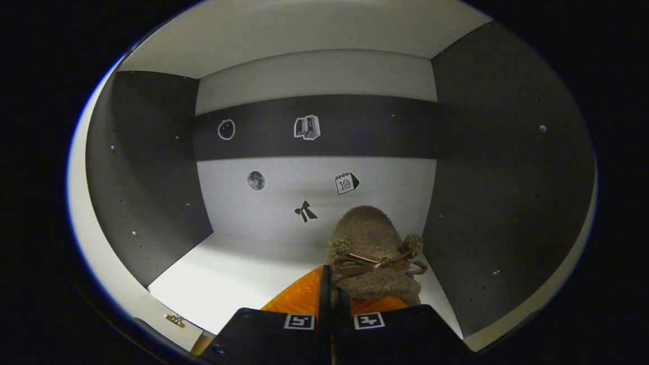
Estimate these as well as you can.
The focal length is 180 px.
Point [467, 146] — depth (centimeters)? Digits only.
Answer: 17.6
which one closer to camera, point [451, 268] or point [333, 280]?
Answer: point [333, 280]
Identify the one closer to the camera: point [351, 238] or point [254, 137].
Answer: point [351, 238]
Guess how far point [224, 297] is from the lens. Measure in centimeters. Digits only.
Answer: 18.5
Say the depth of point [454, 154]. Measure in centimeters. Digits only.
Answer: 21.1
